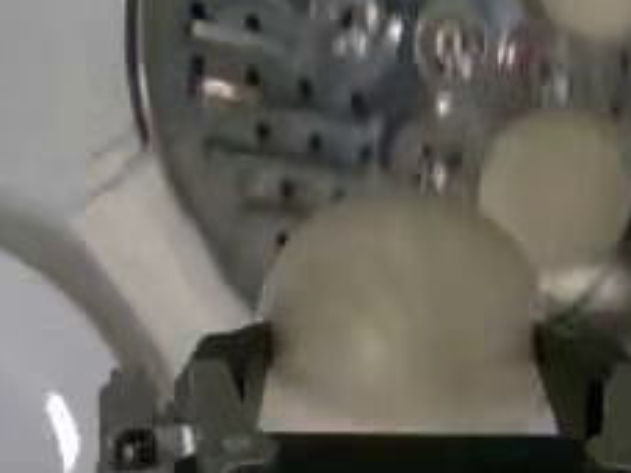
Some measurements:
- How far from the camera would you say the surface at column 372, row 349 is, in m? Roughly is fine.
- 0.23 m
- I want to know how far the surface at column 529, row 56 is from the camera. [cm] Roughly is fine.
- 43 cm
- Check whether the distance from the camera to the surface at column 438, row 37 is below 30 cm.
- No
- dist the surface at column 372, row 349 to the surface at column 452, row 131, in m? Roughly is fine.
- 0.21 m
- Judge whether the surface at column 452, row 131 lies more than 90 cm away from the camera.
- No
